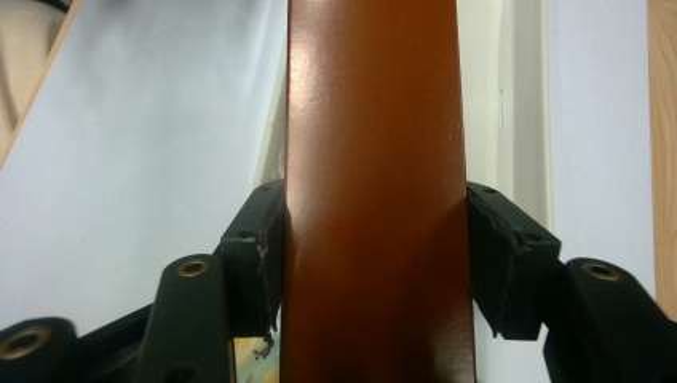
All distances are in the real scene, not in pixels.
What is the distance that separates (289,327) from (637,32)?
0.468m

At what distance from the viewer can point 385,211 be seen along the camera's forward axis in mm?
83

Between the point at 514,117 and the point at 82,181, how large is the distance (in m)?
0.326

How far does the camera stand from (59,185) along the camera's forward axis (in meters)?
0.219

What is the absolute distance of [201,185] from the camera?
0.237 metres

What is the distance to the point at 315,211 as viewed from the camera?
8.3 centimetres

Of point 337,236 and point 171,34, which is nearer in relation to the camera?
point 337,236

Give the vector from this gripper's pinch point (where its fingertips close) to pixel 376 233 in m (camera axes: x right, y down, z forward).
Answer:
(0.000, 0.004, -0.030)

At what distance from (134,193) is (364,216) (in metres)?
0.201

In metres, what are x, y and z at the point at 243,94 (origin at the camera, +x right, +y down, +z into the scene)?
(-0.070, -0.071, 0.256)

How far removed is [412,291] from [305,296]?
0.081 ft

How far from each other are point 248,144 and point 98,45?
0.410ft

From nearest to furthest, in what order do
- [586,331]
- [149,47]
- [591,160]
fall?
1. [586,331]
2. [149,47]
3. [591,160]

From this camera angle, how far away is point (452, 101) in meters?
0.088

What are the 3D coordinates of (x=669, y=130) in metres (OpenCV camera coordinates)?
(0.335, -0.062, 0.348)

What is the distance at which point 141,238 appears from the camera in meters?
0.223

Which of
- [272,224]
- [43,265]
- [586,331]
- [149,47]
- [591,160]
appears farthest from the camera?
[591,160]

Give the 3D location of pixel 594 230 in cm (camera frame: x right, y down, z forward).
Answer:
(22.1, 3.4, 29.6)

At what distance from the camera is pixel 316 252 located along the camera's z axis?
0.267 ft

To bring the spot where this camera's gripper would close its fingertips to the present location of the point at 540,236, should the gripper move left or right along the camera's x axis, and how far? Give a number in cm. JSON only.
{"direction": "right", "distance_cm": 3.1}

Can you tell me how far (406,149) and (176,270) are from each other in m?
0.057

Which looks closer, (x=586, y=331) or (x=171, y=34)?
(x=586, y=331)

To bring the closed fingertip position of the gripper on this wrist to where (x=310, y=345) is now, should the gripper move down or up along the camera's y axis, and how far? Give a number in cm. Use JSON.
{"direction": "down", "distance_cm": 2.8}

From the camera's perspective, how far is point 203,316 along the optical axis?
0.054 m

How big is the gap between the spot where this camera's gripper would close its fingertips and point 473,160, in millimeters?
199

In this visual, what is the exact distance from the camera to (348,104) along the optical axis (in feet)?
0.285
